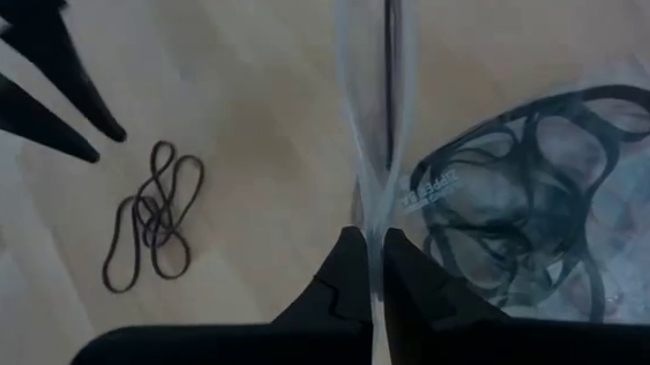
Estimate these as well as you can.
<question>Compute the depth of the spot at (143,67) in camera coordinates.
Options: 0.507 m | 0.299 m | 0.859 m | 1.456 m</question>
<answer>0.299 m</answer>
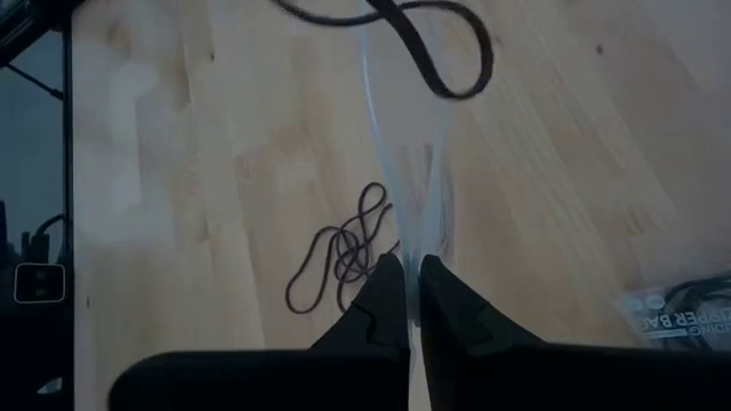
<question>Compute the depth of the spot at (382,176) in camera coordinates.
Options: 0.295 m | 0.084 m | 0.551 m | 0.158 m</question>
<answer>0.295 m</answer>
